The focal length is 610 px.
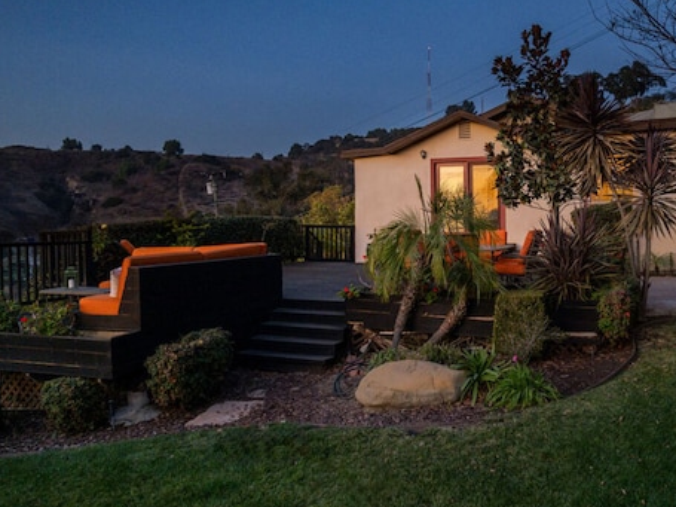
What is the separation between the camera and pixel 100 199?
115 ft

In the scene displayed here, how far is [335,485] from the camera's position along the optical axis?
352 centimetres

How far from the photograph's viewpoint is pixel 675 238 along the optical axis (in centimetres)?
1176

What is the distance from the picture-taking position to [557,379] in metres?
5.42

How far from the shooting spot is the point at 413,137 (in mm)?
13283

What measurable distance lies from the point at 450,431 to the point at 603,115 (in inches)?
184

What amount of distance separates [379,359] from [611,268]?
9.47ft

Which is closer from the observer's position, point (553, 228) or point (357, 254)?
point (553, 228)

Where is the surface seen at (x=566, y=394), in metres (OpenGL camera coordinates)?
(1.93, -1.19, -4.97)

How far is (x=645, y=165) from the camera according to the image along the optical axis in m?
6.93

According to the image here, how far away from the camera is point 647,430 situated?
3868mm

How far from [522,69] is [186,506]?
19.7 ft

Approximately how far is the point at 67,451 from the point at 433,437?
278 cm

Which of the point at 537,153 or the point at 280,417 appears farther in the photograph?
the point at 537,153

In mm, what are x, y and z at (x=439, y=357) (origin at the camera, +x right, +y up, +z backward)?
(960, -984, -5694)

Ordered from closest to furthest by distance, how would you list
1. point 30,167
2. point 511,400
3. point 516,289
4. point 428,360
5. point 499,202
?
point 511,400 < point 428,360 < point 516,289 < point 499,202 < point 30,167

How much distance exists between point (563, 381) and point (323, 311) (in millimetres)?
3325

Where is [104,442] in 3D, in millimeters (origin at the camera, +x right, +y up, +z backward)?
(-1921, -1564, -5245)

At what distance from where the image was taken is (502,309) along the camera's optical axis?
6.03 metres

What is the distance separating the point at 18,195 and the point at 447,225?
32.3 m

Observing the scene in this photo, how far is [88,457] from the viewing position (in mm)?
4521

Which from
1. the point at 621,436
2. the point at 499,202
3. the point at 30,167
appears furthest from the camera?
the point at 30,167

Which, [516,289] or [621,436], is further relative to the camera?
[516,289]
